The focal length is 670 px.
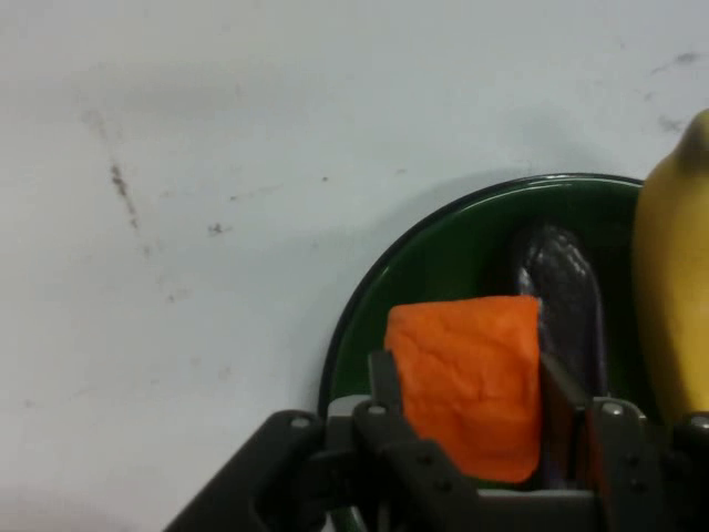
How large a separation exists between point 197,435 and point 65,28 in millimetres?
246

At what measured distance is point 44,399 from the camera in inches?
13.31

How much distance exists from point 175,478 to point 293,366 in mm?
76

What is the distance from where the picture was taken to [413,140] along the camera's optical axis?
0.357 meters

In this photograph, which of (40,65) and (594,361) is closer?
(594,361)

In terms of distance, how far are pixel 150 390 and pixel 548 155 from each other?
237mm

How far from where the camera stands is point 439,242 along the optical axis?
1.058 feet

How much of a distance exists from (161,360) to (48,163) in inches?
5.07

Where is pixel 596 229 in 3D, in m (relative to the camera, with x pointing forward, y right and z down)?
(0.327, 0.117, -0.017)

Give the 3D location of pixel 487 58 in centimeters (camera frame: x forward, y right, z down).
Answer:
(37.1, 7.3, -11.4)

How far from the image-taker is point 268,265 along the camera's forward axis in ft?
1.134

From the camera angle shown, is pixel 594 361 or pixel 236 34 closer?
pixel 594 361

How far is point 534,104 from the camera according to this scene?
1.188ft

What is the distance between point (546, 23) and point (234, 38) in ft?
0.576

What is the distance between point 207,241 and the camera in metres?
0.352

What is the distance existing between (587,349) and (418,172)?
0.420 ft

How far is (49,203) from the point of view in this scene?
363mm

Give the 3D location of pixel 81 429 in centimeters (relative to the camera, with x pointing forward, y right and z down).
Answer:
(33.3, -13.5, 8.1)

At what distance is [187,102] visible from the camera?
1.212 feet

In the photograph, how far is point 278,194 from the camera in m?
0.354
